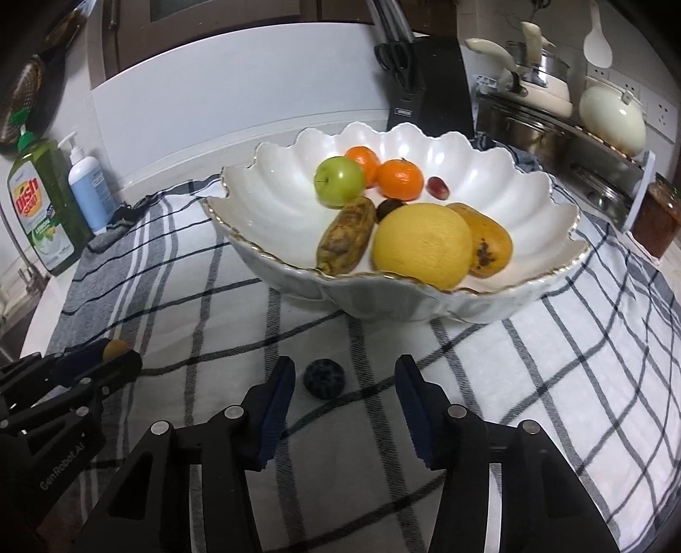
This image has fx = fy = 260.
Query: How far do you reckon the soft blueberry @ 324,377 is from point 541,408 in centimetres? Round it. Leave out the unit.
Result: 13
Query: So how far away from us is the soft blueberry @ 324,377 in this picture in centimetres? Round it. Leave out the unit.
Result: 12
Query: How far does point 541,408 lie from the point of view of this shot in centimetres? Round it. Leave out the unit.
Result: 11
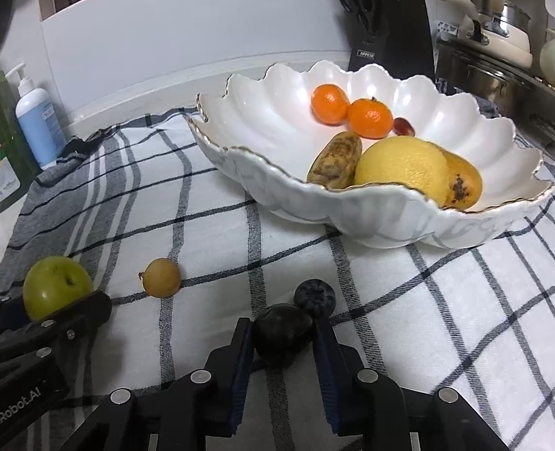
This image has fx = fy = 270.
Query: How far do you reckon the lemon @ 404,169 is from the plum @ 284,335 in centimetres? Round it. Leave out the unit.
Result: 11
Query: So how far away from us is the plum @ 284,335 in this picture in centimetres? Round it. Leave out the unit.
Result: 10
Query: How far does the lemon @ 404,169 lie from the point of view of this shot in centimetres? Round it. Leave out the unit.
Result: 14
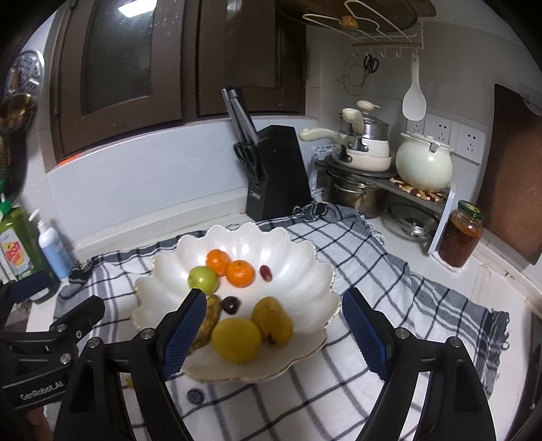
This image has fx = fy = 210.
Query: How far do you reckon the yellow-brown mango @ 272,321 is from the black knife block @ 276,172 in centimetres? Round it. Leave out the unit.
Result: 32
Query: So how far away from us is the grey-and-white checked cloth @ 389,281 in this picture in centimetres? Round it. Leave out the unit.
Result: 34
Query: How far does the black knife block @ 276,172 lie from the point of view of this shot in centimetres? Round it. Leave out the unit.
Result: 45
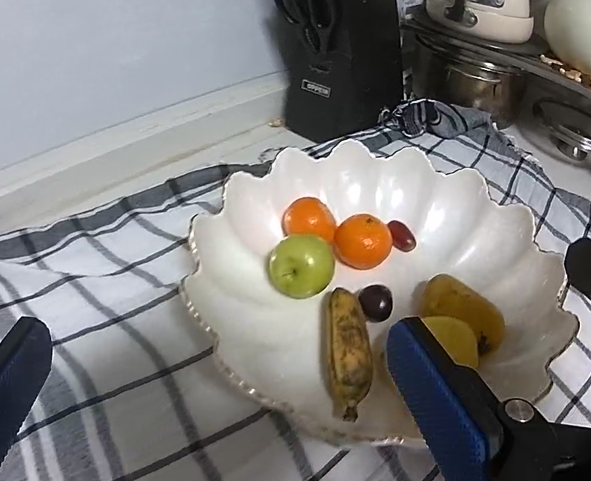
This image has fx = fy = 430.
Query: How far do you reckon the spotted brown-yellow banana @ 346,354 is from point 386,304 in centimetres? Round it. Leave out the unit.
Result: 6
Query: So how far away from us is the spotted brown-yellow banana @ 346,354 in this picture in centimetres? Round it. Leave out the unit.
Result: 27
Query: How far does point 296,393 lie from the point of view of this shot in centimetres? Round it. Leave out the unit.
Result: 26
